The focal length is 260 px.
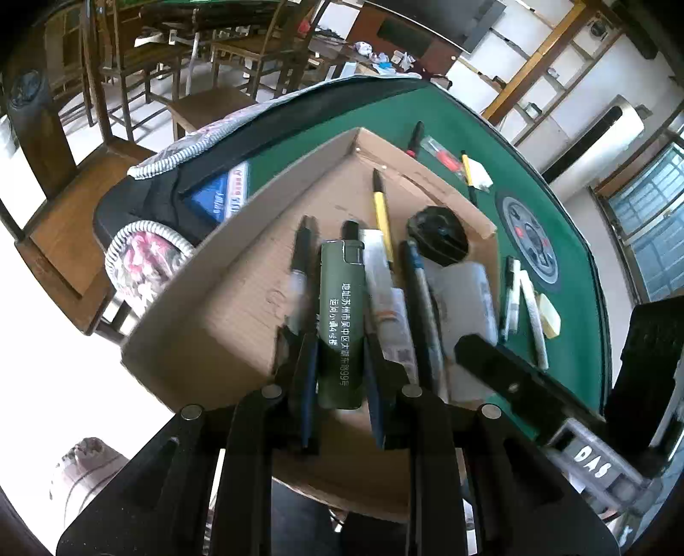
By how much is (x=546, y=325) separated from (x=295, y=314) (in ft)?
1.116

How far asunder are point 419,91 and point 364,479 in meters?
0.758

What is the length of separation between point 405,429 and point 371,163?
0.276 meters

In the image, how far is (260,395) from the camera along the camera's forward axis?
7.6 centimetres

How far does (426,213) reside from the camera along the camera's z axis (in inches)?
9.23

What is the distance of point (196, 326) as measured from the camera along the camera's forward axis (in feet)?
0.458

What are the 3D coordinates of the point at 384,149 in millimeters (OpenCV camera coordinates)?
(51, -144, 263)

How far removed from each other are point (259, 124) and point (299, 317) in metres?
0.221

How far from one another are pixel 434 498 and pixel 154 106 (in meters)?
2.021

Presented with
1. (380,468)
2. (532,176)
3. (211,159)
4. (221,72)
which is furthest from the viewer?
(221,72)

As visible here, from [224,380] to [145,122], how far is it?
1718mm

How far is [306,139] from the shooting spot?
270 mm

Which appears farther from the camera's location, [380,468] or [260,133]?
[260,133]

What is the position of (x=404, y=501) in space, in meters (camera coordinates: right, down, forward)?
(0.046, 0.155, 0.132)

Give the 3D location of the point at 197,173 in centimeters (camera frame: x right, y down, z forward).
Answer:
(-12.2, -9.1, 19.0)

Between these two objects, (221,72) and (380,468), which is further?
(221,72)

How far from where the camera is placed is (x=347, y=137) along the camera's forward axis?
242mm

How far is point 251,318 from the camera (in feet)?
0.509

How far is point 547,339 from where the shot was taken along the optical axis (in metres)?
0.295

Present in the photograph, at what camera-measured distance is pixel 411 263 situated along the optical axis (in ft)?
0.718

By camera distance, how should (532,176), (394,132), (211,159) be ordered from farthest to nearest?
(532,176)
(394,132)
(211,159)

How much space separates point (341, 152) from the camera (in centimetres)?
25.3

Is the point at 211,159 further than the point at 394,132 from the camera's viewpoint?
No
